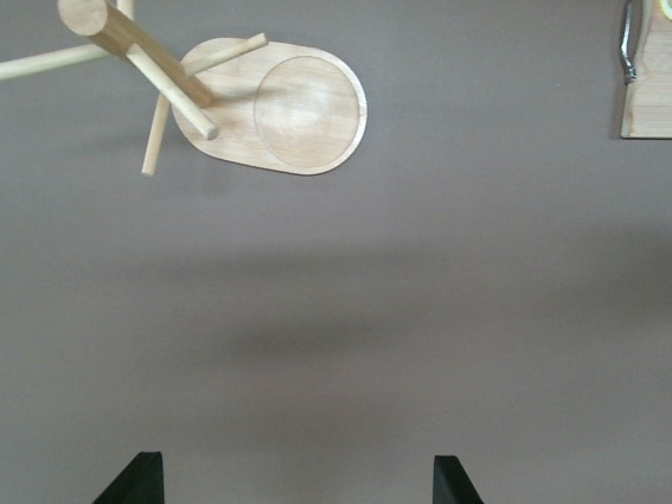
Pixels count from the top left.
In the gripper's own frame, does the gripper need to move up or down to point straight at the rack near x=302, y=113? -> Up.
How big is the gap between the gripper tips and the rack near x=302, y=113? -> 437 mm.
